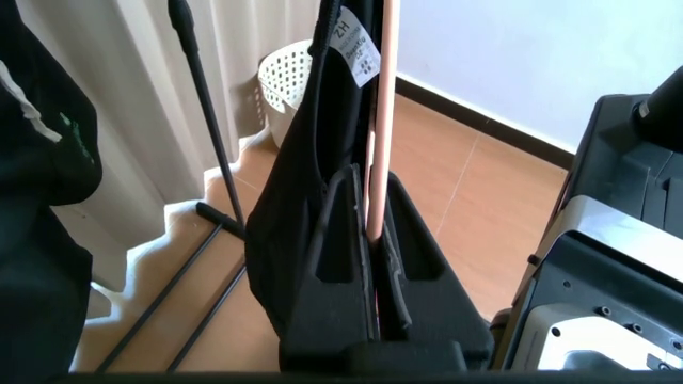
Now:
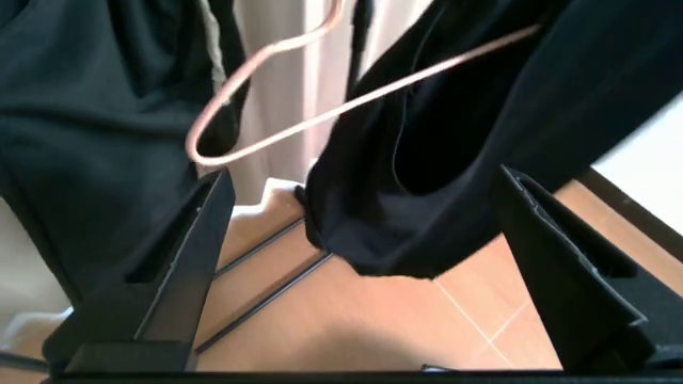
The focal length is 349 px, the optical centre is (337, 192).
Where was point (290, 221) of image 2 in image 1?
[202, 239]
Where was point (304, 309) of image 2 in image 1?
[243, 318]
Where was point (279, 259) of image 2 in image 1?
[202, 281]
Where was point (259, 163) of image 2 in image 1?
[148, 195]
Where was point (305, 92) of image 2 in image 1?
[165, 107]
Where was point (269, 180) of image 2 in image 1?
[166, 208]
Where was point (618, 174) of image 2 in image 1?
[475, 102]
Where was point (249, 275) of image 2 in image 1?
[176, 308]
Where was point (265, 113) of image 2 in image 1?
[131, 141]
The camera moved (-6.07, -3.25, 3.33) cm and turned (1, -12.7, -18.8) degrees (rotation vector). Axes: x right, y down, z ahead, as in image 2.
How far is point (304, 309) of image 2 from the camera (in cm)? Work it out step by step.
Match in image 1: (243, 318)
Lens distortion: small
With the camera's turn undone = (243, 318) rotated by (-1, 12.7, 18.8) degrees = (286, 296)
Parallax in x = 286 - 304 = -18 px
Pixels from centre = 286 - 337 = -51 px
Depth = (focal length * move right - pixels from centre * move ahead) / parallax = (349 * (-6.07) - (-51) * 3.33) / (-18) = (-2118.43 - (-169.83)) / (-18) = -1948.6 / (-18) = 108.3 cm
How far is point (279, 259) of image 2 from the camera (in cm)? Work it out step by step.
Match in image 1: (202, 281)
Lens distortion: small
With the camera's turn undone = (202, 281) rotated by (-1, 12.7, 18.8) degrees = (263, 248)
Parallax in x = 263 - 279 = -16 px
Pixels from centre = 263 - 337 = -74 px
Depth = (focal length * move right - pixels from centre * move ahead) / parallax = (349 * (-6.07) - (-74) * 3.33) / (-16) = (-2118.43 - (-246.42)) / (-16) = -1872.01 / (-16) = 117.0 cm
